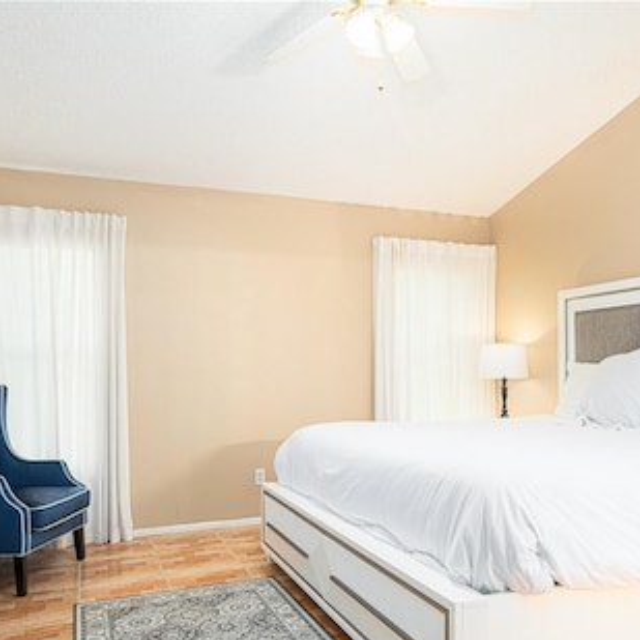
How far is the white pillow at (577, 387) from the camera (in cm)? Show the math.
Endpoints: (585, 362), (565, 418)
Actual size ≈ 37.2 cm
Size in the image = √((585 - 565)² + (418 - 362)²) = 59 px
Focal length ≈ 620 px
Depth = focal length · actual size / size in the image = 620 · 37.2 / 59 = 390.9 cm
